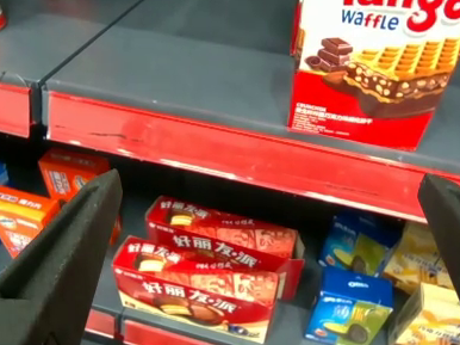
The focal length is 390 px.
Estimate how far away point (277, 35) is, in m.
0.412
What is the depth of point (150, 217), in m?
0.615
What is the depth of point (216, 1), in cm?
46.3
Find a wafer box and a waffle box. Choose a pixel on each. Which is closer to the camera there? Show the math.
Wafer box: pixel (213, 295), depth ≈ 54.4 cm
Waffle box: pixel (387, 28), depth ≈ 23.1 cm
Compare the depths: 23.1 < 54.4
Closer to the camera: waffle box
